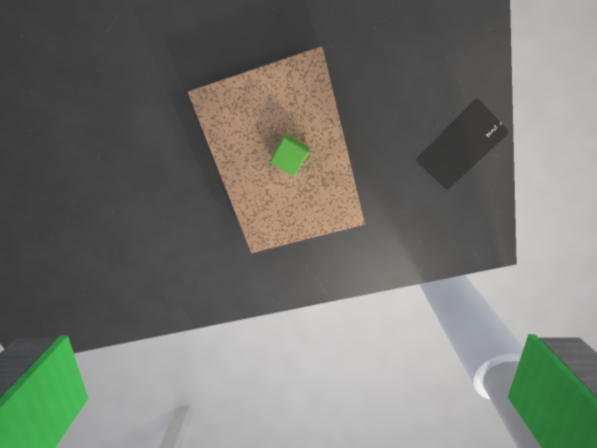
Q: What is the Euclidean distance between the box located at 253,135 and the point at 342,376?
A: approximately 165.2 cm
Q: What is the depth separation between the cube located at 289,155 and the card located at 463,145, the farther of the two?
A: approximately 5.7 cm
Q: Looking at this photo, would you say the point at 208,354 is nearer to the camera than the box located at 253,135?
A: no
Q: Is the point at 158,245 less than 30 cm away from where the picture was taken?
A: no
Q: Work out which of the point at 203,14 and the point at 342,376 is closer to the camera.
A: the point at 203,14
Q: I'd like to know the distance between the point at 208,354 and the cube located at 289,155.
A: approximately 161.5 cm
